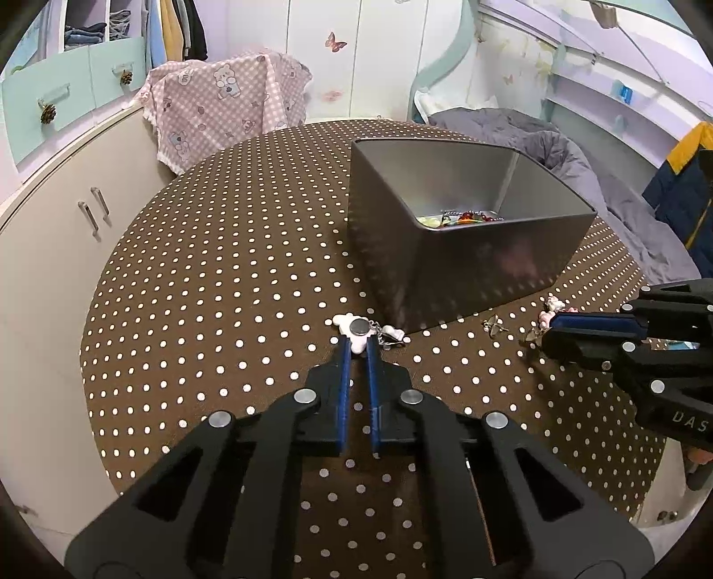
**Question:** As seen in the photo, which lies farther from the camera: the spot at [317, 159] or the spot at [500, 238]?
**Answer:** spot at [317, 159]

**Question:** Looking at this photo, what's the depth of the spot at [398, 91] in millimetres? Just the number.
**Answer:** 1393

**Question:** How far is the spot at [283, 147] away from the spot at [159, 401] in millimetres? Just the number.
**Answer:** 296

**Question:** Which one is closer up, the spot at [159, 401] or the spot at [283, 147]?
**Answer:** spot at [159, 401]

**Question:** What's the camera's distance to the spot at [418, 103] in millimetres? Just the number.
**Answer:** 1359

